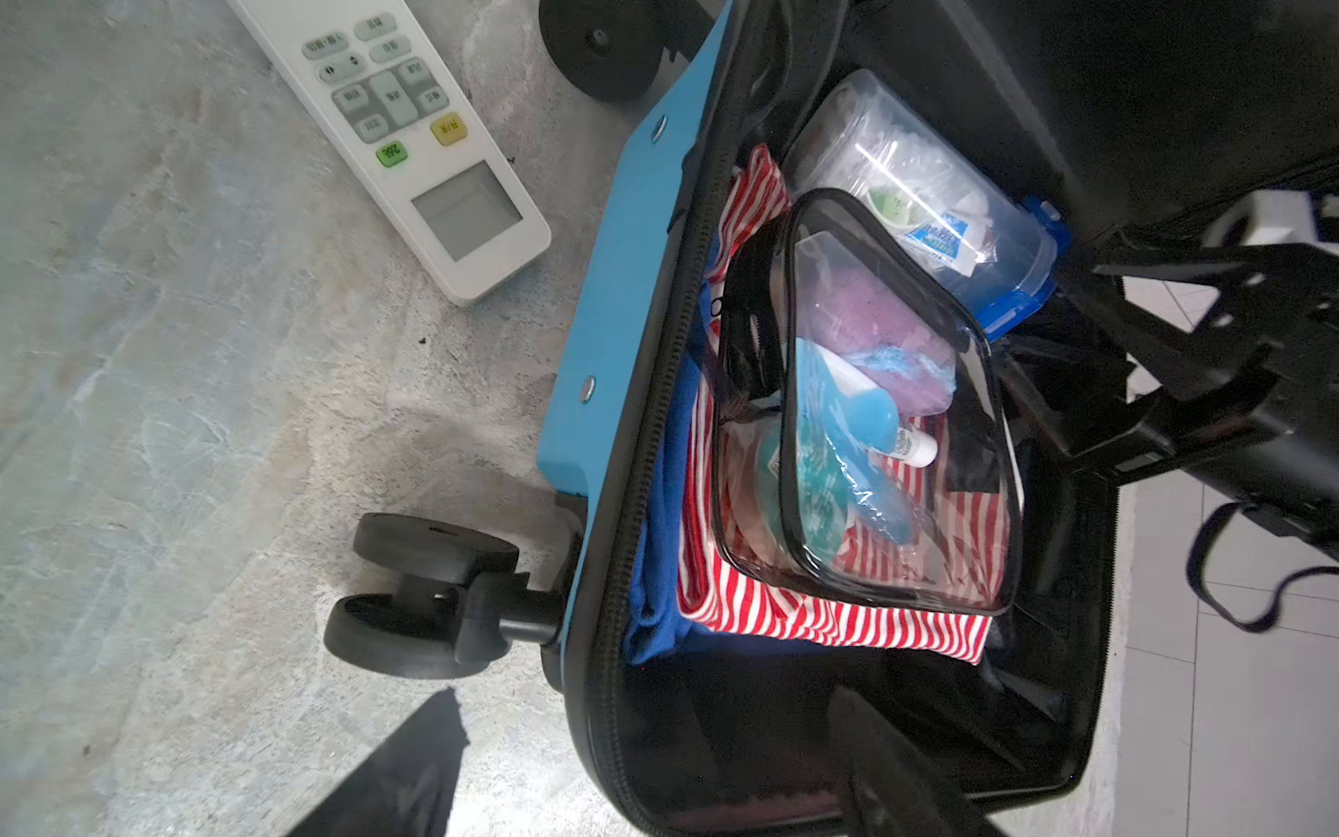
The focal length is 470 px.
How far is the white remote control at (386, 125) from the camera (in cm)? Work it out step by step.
Actual size: about 5.4 cm
Opposite edges: (343, 157), (452, 77)
Size in pixels = sqrt((452 - 343)^2 + (157 - 77)^2) = 135 px
Distance from the camera = focal length * actual size / size in pixels = 470 * 5.4 / 135 = 18.8 cm
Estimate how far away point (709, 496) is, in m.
0.165
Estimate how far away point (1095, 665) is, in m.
0.291
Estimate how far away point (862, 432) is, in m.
0.219
